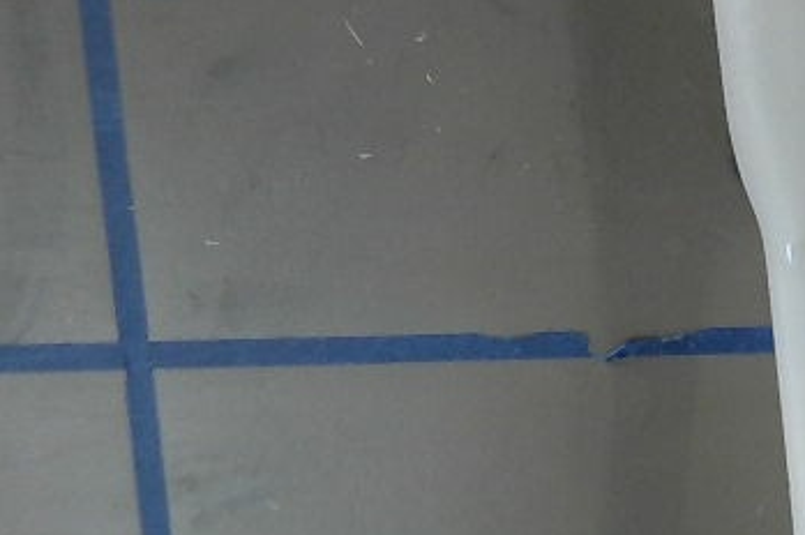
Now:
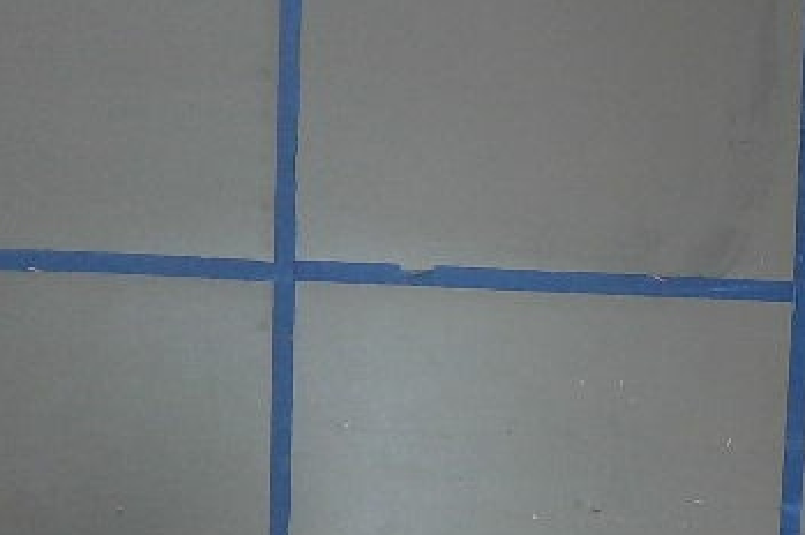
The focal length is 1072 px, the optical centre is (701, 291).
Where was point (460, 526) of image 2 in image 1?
out of view
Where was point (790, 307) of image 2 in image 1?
[120, 377]
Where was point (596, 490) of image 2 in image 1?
out of view
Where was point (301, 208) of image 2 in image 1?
out of view
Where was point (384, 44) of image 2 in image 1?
out of view
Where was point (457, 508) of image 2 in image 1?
out of view
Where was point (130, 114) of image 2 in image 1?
out of view
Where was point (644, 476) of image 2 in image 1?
out of view
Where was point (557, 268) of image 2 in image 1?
out of view
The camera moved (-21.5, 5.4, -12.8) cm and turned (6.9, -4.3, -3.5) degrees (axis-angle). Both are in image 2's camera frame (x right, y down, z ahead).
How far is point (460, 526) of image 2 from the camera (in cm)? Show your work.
Same point in image 1: out of view, so can't triangulate
Depth ≈ 51.2 cm
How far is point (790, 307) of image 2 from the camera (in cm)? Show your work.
Same point in image 1: (120, 377)
Lens distortion: small
Without the rotation = (120, 377) rotated by (-6.9, 4.3, 3.5) degrees = (205, 470)
Disparity in x = 205 − 790 = -585 px
Pixels from centre = 205 − 701 = -496 px
Depth = (focal length × move right − pixels from centre × move ahead) ÷ disparity = (1072 × (-21.5) − (-496) × (-12.8)) ÷ (-585) = (-23048 − 6348.8) ÷ (-585) = -29396.8 ÷ (-585) = 50.3 cm
